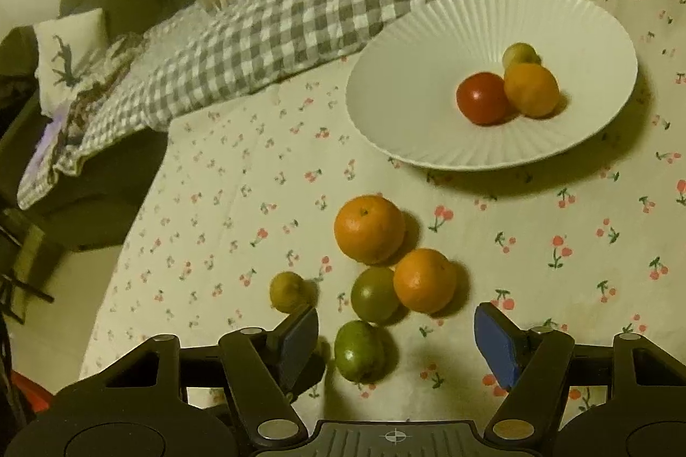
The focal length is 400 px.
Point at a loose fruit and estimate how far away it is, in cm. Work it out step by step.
Location: (370, 229)
Opposite edges: (349, 258), (389, 200)
Size in the image = √((389 − 349)² + (258 − 200)²) = 70 px
Actual size ≈ 4.1 cm
Distance from the camera = focal length × actual size / size in the image = 400 × 4.1 / 70 = 23.4 cm
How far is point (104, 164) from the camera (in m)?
0.61
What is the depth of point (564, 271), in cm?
19.4
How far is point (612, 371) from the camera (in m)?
0.07
